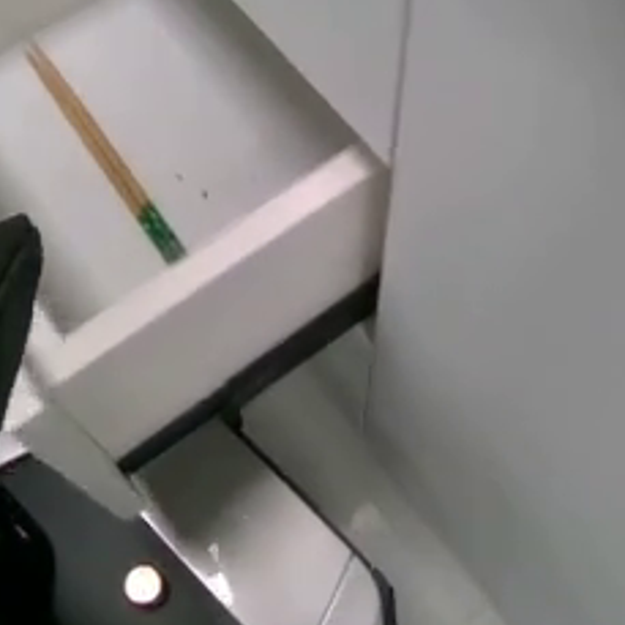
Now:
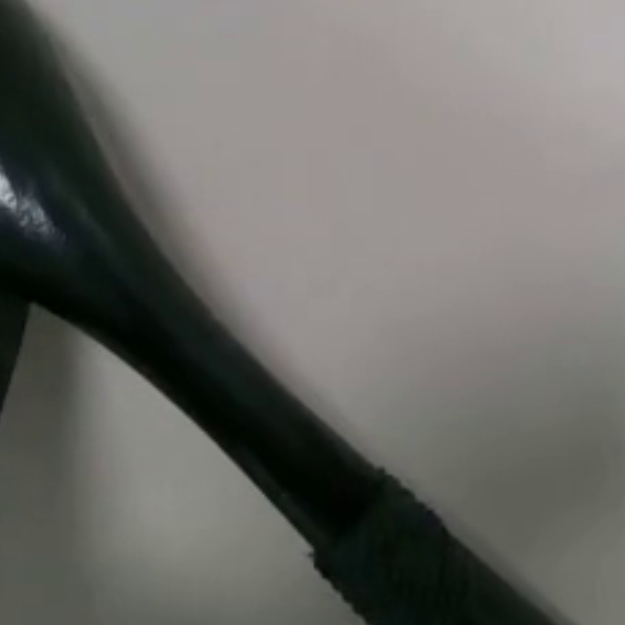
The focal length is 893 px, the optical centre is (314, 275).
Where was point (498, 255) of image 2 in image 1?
out of view
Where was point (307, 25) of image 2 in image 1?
out of view
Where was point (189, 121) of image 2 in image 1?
out of view
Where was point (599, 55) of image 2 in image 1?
out of view
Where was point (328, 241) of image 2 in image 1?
out of view
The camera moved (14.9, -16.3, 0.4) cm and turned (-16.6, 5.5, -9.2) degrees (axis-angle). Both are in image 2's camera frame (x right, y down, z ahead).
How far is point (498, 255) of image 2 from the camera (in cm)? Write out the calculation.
Match in image 1: out of view, so can't triangulate
Estimated depth: about 12.9 cm
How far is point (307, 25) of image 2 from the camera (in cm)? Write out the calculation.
Match in image 1: out of view, so can't triangulate
Estimated depth: about 13.0 cm
